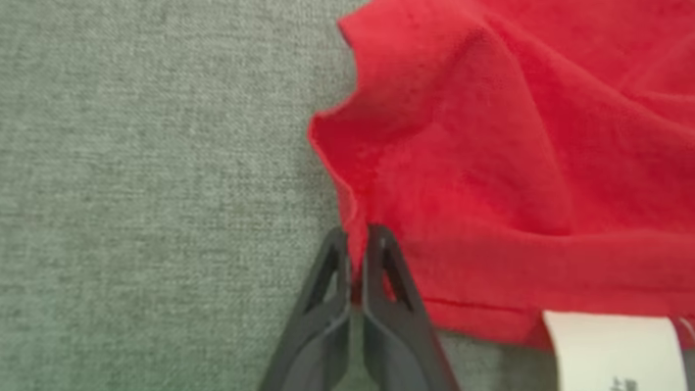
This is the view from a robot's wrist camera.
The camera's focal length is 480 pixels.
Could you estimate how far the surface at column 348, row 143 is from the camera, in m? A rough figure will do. about 0.11 m
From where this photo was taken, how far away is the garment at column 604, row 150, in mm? about 115 mm
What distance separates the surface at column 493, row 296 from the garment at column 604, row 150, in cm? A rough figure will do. about 5 cm
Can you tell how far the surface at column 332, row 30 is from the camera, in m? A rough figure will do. about 0.12 m
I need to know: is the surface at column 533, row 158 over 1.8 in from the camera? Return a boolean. true
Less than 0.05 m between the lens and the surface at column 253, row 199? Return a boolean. false
